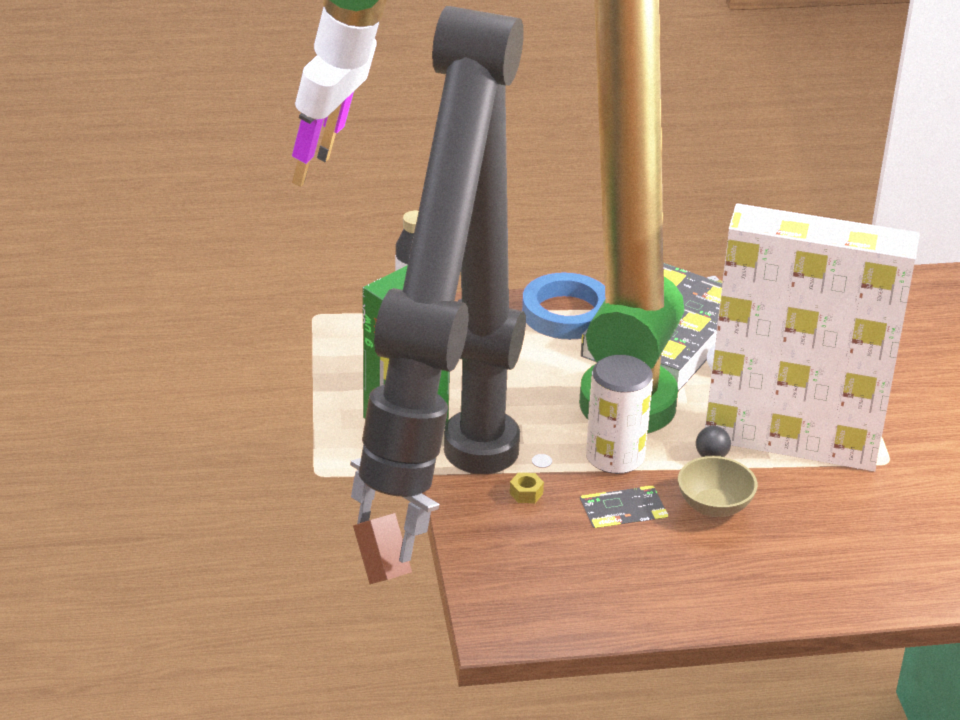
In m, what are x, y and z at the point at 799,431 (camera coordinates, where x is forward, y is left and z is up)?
(2.311, -0.358, -0.080)

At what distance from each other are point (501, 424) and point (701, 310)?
0.356 m

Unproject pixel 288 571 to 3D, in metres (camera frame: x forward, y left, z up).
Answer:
(3.338, 0.310, -0.342)

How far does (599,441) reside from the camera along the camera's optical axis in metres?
2.277

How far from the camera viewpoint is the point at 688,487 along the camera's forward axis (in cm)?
226.6

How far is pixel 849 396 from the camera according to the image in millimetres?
2267

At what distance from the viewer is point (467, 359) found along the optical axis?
2.221 meters

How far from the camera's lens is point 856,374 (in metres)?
2.248

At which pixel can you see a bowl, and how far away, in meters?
(717, 485), 2.280 meters

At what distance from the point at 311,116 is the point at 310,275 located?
1.775 meters

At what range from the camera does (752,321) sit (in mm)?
2242

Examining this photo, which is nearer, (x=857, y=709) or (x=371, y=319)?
(x=371, y=319)

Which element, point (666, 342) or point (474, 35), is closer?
point (474, 35)

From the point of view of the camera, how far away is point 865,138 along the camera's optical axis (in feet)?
14.833

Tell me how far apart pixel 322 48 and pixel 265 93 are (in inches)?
94.32

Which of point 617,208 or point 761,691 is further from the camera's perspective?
point 761,691

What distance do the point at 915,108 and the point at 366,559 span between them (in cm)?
188.3

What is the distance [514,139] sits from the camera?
14.664ft

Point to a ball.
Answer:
(713, 442)
